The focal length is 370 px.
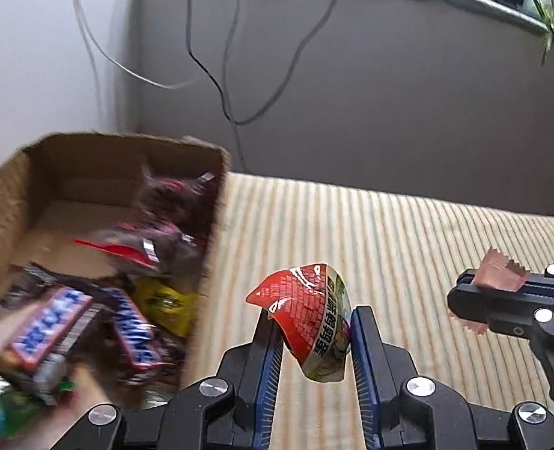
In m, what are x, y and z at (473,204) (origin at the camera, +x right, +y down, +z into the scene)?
(0.438, -0.046, 0.747)

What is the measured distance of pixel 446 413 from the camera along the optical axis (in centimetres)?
6.6

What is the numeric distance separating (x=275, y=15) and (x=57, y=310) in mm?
519

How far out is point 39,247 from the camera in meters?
0.24

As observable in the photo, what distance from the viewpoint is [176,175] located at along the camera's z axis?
0.26 meters

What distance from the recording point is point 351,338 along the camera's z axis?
11.3 centimetres

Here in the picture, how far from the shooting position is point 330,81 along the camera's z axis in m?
0.58

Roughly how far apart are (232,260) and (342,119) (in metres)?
0.45

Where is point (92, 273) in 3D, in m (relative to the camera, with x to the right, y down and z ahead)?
(-0.125, 0.033, 0.227)

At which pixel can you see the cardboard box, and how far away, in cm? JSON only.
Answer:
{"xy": [42, 207], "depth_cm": 26.1}

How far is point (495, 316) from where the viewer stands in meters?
0.14

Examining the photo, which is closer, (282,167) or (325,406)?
(325,406)

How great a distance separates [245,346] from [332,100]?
57.2 cm

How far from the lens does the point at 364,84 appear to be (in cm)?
58.1

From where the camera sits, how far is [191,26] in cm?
51.8

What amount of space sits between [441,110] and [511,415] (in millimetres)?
646

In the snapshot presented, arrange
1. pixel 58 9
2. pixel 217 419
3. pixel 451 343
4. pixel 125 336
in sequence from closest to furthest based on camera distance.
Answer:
pixel 217 419 → pixel 125 336 → pixel 451 343 → pixel 58 9
